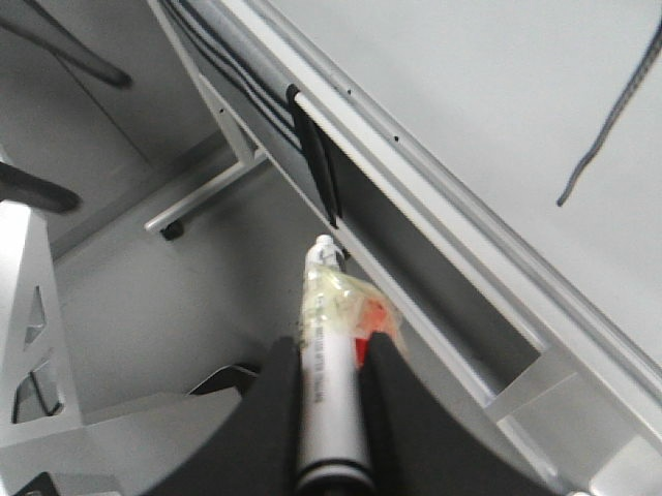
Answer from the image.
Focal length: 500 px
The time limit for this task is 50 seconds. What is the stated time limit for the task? 50 seconds
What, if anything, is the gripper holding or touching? The gripper is holding a white, marker-like cylindrical object.
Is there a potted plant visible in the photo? No, there is not.
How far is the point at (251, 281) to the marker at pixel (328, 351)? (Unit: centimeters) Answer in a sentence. The distance is about 113.6 cm.
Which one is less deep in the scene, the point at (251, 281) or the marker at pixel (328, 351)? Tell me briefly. Should be the marker at pixel (328, 351).
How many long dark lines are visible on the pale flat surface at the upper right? One line
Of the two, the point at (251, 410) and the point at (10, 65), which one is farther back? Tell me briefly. The point at (10, 65).
